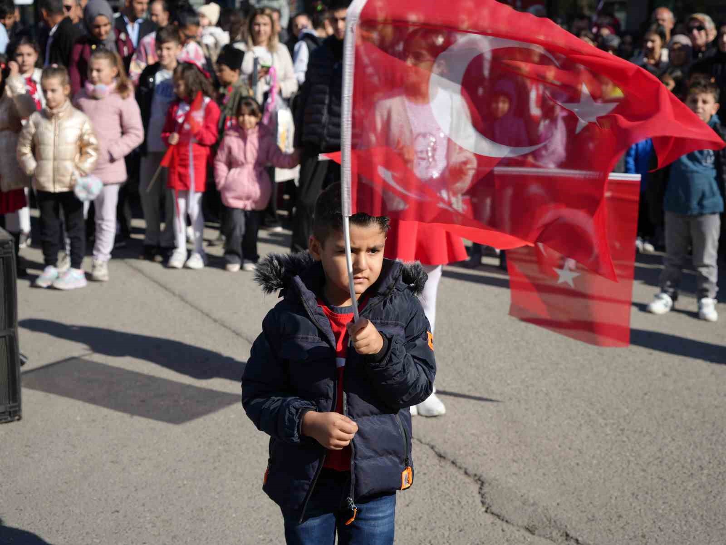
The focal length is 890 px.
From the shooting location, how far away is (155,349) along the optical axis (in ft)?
19.4

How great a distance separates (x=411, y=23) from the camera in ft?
8.23

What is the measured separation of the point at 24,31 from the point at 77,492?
11.3m

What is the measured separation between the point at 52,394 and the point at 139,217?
5921 mm

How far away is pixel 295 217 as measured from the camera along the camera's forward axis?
7.54 metres

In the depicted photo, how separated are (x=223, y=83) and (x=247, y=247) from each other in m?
1.73

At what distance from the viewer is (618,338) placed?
137 inches

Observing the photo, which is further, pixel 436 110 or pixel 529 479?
pixel 529 479

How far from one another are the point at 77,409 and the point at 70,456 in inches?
23.8

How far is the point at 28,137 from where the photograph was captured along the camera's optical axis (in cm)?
718

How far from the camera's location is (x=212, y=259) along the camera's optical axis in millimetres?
8602

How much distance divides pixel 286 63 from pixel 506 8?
7288 mm

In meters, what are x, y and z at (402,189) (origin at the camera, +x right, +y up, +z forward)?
(0.12, 0.25, 2.67)

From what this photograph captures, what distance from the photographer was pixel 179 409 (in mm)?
4875

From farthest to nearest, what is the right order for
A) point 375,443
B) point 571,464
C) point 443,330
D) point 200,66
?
point 200,66, point 443,330, point 571,464, point 375,443

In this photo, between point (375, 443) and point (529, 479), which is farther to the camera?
point (529, 479)

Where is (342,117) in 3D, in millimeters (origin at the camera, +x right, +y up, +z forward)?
(-54, 403, 2316)

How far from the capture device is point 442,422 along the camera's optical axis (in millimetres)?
4781

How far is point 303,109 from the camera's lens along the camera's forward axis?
6.98 metres

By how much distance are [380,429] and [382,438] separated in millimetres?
26

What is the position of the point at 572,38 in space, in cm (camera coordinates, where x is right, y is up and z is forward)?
(62, 70, 266)

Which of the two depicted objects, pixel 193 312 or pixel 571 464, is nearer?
pixel 571 464

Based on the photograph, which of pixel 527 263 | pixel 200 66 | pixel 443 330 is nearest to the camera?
pixel 527 263
